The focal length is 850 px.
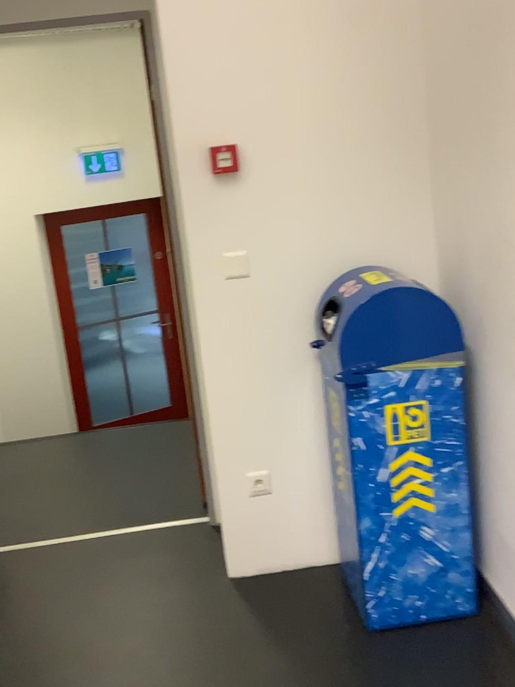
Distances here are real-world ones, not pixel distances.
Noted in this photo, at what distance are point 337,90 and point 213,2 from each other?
18.7 inches

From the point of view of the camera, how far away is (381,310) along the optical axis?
2.45 meters

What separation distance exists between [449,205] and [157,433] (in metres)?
2.45

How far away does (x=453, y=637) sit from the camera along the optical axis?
2672mm

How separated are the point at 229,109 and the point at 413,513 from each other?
1382 millimetres

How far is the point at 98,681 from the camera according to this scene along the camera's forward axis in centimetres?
258

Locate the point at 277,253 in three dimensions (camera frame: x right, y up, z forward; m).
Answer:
(0.07, 0.30, 2.82)

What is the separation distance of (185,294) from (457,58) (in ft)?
3.70

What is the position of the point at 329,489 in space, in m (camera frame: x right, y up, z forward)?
(0.26, -0.52, 3.07)

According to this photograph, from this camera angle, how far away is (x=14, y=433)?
4842mm

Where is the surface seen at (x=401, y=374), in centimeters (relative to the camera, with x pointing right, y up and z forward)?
(42, -9, 248)

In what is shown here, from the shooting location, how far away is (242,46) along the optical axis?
264cm

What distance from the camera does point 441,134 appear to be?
8.84 feet

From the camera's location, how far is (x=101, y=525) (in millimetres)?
3579

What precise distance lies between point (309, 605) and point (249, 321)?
968 millimetres

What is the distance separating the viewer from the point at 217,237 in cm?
279

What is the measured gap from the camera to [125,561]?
3263 mm

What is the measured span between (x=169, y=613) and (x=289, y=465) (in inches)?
25.3
